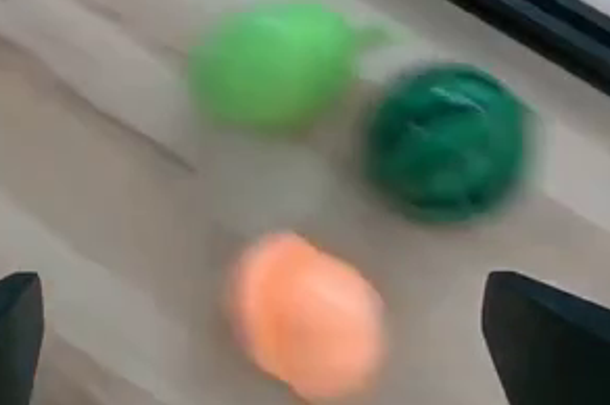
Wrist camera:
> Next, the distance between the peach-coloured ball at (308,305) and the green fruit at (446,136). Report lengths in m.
About 0.075 m, straight-line.
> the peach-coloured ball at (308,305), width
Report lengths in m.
0.061 m wide.
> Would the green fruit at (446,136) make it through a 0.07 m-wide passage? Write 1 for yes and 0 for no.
1
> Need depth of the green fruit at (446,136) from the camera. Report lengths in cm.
It's about 23.2 cm away.
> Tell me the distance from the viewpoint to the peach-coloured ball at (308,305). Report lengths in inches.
Maybe 9.5 in.
